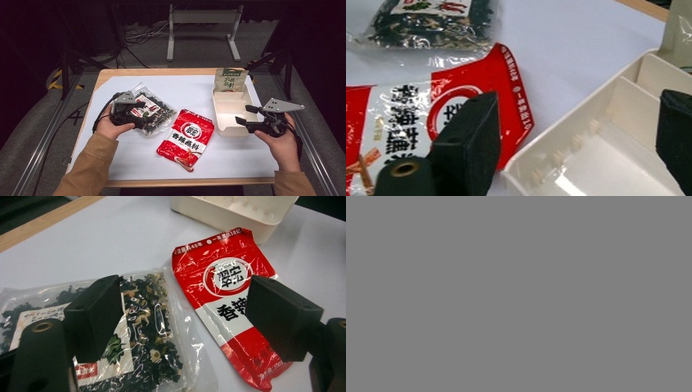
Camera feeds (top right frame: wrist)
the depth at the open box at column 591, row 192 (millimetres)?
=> 235
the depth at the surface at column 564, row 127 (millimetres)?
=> 232
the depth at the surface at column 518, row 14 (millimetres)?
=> 430
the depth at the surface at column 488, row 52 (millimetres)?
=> 355
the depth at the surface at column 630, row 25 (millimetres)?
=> 401
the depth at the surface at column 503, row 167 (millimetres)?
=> 232
